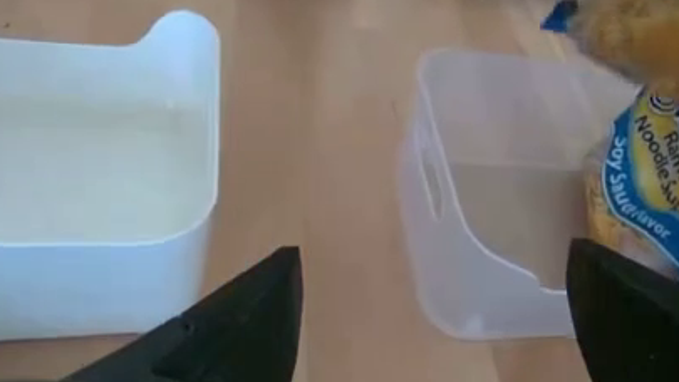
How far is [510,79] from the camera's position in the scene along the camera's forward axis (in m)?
0.42

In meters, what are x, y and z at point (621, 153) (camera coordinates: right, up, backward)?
(0.161, 0.022, -0.300)

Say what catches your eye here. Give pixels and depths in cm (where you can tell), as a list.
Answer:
- clear bin [495,218]
- white tray [10,218]: 26.8 cm

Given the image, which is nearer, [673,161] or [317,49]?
[673,161]

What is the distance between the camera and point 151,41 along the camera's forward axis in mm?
275

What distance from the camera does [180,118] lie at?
0.31 metres

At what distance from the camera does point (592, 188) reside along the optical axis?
1.014 ft

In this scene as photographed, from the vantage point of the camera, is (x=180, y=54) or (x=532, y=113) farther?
(x=532, y=113)

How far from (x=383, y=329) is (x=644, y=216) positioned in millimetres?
151

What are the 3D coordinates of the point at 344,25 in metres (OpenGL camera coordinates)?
(0.004, 0.129, -0.428)

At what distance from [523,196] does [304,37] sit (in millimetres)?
198

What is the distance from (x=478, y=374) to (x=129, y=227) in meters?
0.18

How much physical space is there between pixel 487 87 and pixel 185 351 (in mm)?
378

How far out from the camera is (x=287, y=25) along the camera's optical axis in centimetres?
41.4

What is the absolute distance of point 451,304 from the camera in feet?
0.92

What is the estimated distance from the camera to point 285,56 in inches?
15.36

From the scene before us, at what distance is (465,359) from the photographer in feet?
0.85
